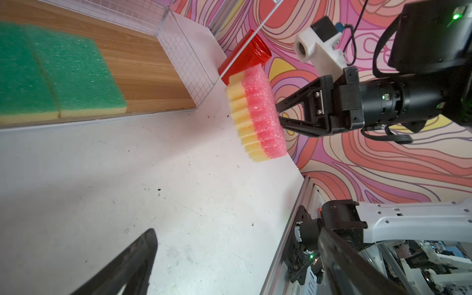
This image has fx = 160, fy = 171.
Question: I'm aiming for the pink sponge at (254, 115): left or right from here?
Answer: right

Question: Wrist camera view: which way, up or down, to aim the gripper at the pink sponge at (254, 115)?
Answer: up

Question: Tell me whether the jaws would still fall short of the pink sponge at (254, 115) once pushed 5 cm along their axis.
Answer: yep

